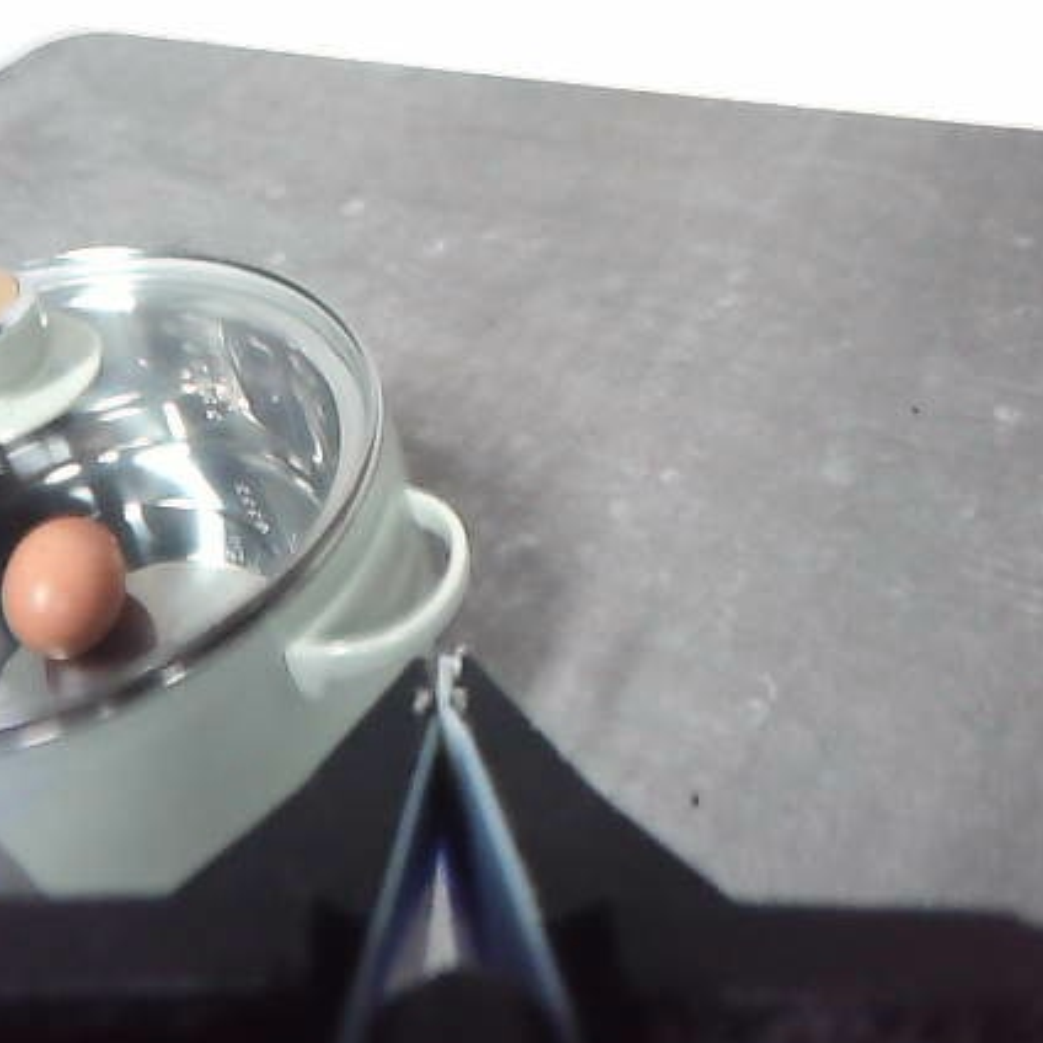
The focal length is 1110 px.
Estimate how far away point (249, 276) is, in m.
0.429
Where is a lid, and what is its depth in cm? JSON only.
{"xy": [185, 402], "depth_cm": 45.2}
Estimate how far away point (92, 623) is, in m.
0.401
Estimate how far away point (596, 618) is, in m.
0.462
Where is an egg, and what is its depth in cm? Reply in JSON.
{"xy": [65, 596], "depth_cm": 39.4}
